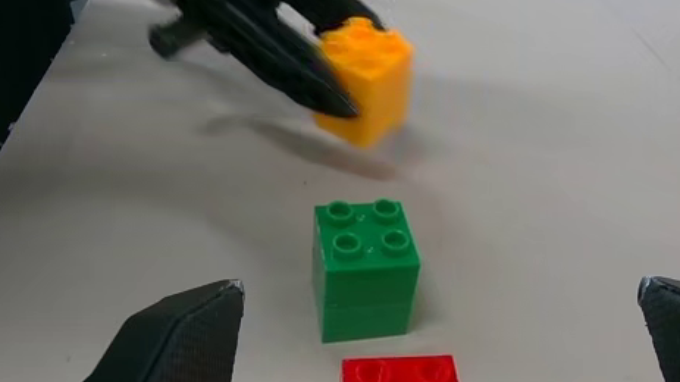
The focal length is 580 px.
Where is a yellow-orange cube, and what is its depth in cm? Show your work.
Position in the image: (370, 59)
Endpoints: (360, 146), (368, 19)
Size in pixels = sqrt((368 - 360)^2 + (146 - 19)^2) = 127 px
Actual size ≈ 5.3 cm
Distance = focal length * actual size / size in pixels = 580 * 5.3 / 127 = 24.2 cm
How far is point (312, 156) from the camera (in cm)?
27.3
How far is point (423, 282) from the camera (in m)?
0.23
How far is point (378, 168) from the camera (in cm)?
27.2
